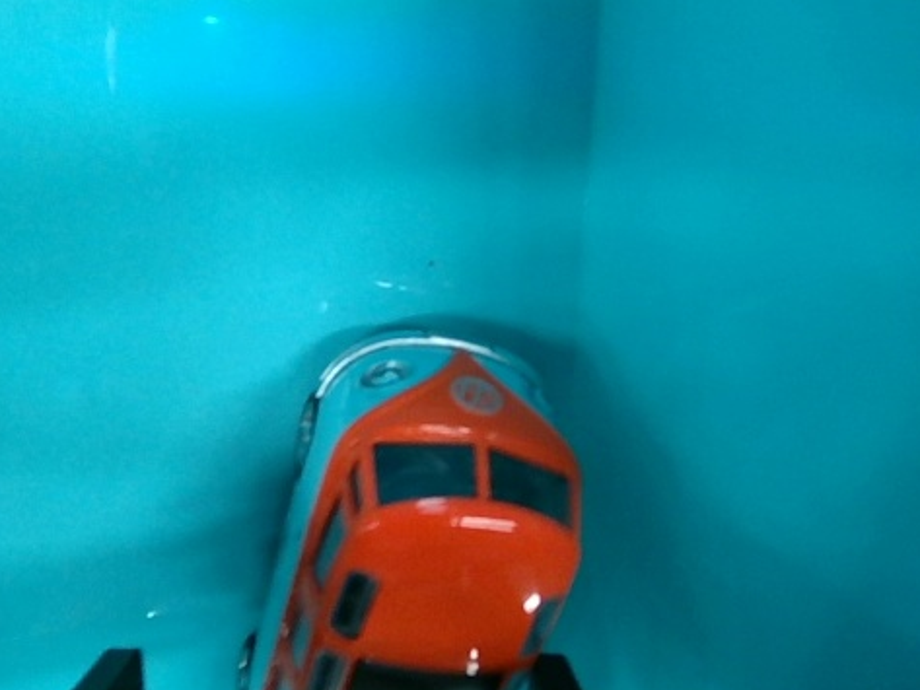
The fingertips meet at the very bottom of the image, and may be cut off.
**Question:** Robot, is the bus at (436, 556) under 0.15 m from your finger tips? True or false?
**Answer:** True.

